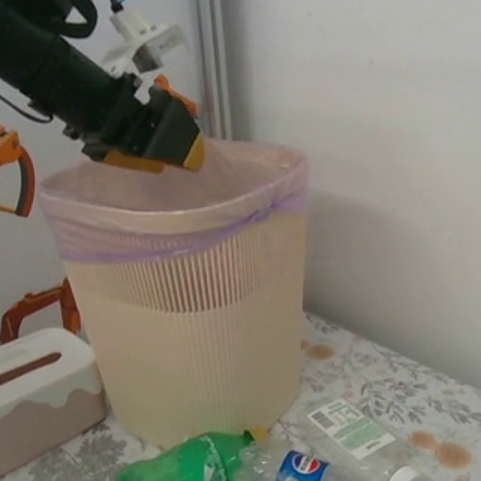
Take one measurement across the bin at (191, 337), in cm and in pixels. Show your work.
Real size ≈ 23.7 cm
Edge pixels: (78, 306), (303, 276)
Size in pixels = √((303 - 78)² + (306 - 276)²) = 227 px
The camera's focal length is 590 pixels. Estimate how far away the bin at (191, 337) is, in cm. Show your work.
Depth = focal length · real size / size in pixels = 590 · 23.7 / 227 = 61.6 cm
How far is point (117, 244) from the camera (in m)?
0.523
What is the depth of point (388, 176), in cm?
81.8
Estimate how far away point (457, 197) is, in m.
0.751
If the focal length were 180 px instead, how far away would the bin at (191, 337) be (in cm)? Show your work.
Depth = focal length · real size / size in pixels = 180 · 23.7 / 227 = 18.8 cm
